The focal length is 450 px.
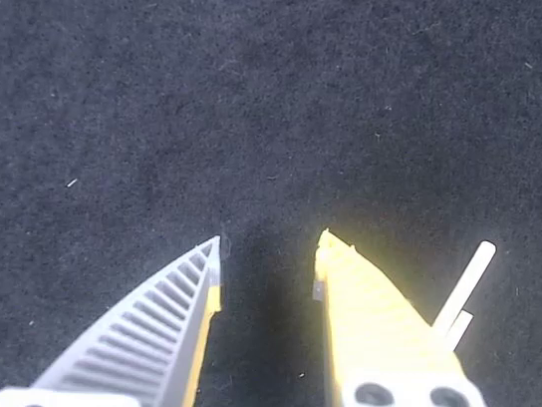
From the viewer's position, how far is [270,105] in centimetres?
14.3

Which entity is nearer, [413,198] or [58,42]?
[58,42]

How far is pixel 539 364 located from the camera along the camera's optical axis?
17.6 centimetres

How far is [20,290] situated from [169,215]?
0.047m

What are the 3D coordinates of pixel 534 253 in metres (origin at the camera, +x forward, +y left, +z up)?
(0.171, -0.099, -0.019)

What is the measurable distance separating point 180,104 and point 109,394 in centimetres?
8.7

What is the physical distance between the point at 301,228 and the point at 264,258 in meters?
0.016

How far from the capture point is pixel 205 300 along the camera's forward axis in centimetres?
11.3

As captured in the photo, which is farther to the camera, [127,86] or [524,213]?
[524,213]

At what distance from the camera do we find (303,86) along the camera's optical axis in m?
0.145

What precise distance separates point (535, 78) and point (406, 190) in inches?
2.53

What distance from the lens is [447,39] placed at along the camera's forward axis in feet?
0.507

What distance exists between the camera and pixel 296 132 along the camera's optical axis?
146 millimetres

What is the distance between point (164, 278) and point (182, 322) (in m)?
0.017

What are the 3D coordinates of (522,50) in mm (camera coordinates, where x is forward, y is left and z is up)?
(161, -90, 55)

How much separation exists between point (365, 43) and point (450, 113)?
0.039 metres

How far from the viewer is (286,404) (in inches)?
6.12

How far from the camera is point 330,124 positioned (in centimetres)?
14.8

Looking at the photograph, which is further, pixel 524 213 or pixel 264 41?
pixel 524 213

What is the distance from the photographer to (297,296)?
0.152m

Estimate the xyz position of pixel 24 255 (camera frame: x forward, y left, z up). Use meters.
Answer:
(0.133, 0.072, -0.015)
